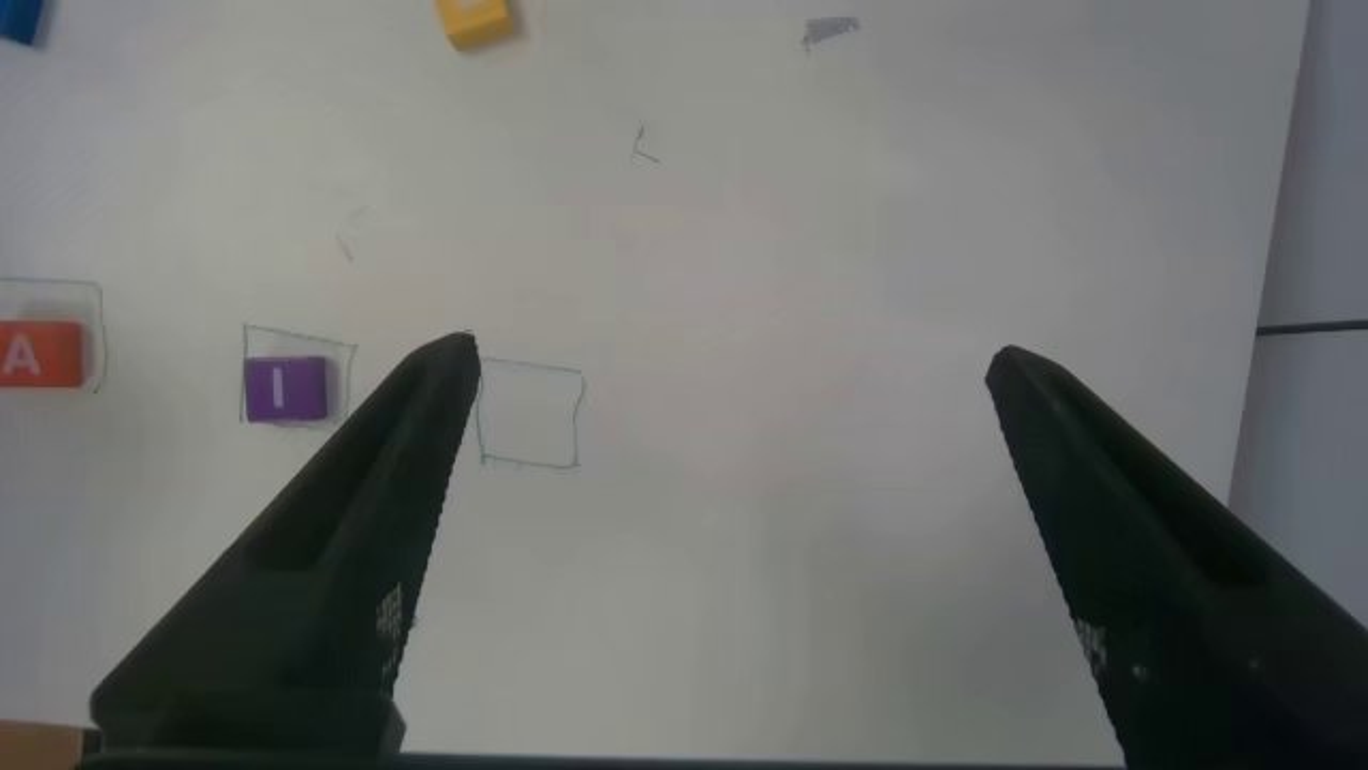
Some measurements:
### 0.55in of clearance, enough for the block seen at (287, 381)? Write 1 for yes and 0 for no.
0

